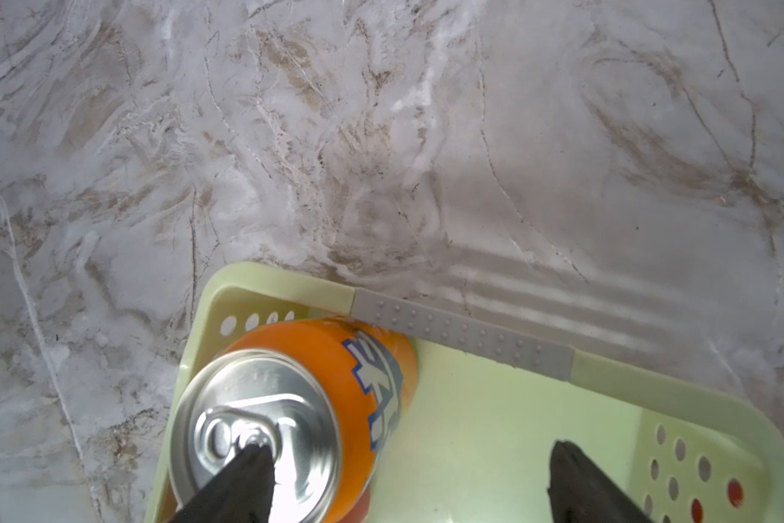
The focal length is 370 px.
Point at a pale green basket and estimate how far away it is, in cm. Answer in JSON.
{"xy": [689, 392], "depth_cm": 11.5}
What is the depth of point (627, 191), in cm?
20.2
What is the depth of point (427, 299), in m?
0.218
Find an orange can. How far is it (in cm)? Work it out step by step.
Position in the image: (291, 414)
Endpoints: (197, 375), (374, 467)
Apparent span = sqrt((374 - 197)**2 + (467 - 375)**2) = 199 px
True span ~ 6.2 cm
Depth = focal length * true span / apparent span = 370 * 6.2 / 199 = 11.5 cm
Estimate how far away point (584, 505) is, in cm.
8.1
